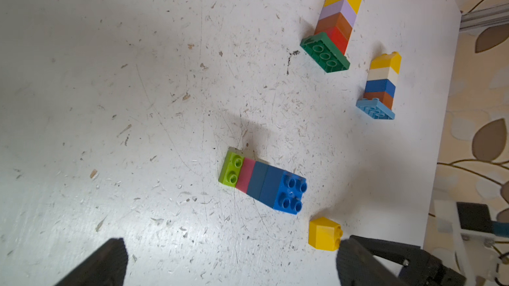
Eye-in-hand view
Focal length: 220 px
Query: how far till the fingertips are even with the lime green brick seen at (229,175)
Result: 11.4 cm.
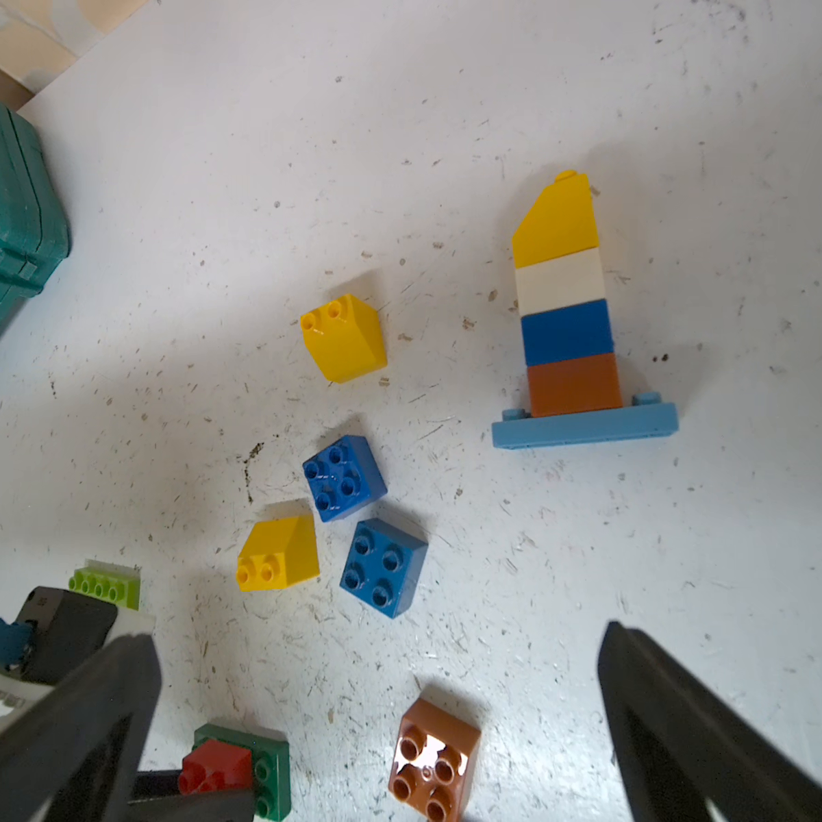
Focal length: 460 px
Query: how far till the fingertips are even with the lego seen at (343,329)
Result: 15.9 cm.
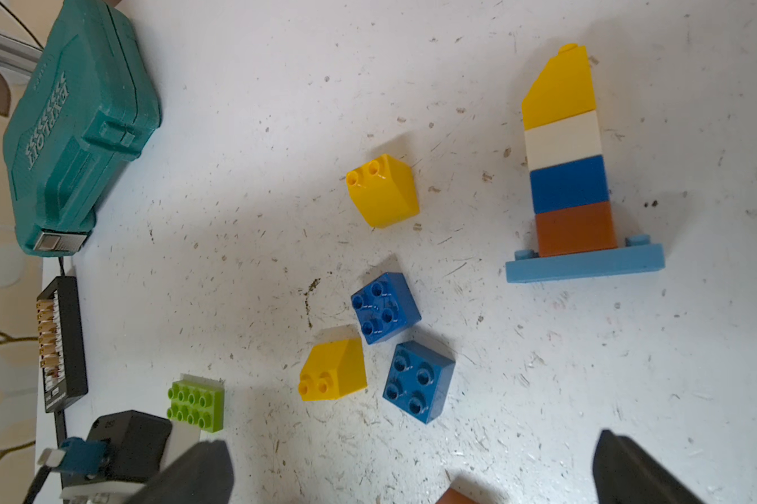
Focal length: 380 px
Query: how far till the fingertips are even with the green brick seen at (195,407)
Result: 17.1 cm.
